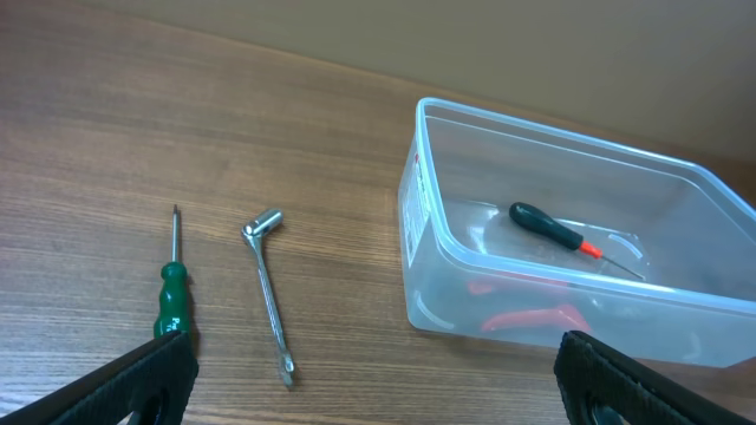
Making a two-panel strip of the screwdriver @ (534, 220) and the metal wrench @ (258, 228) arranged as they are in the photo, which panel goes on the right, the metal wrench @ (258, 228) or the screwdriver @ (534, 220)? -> The screwdriver.
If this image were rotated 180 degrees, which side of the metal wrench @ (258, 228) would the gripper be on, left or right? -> Left.
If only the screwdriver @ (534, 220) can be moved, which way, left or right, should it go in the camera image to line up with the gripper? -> Left.
